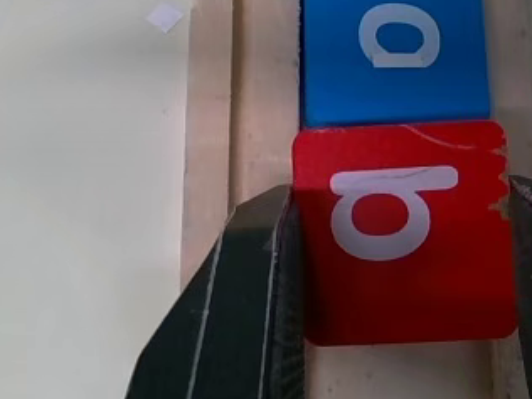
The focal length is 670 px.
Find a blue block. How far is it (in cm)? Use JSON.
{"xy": [393, 24], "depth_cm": 12.1}
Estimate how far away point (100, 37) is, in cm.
14.0
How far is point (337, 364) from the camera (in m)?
0.113
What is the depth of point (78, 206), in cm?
13.2
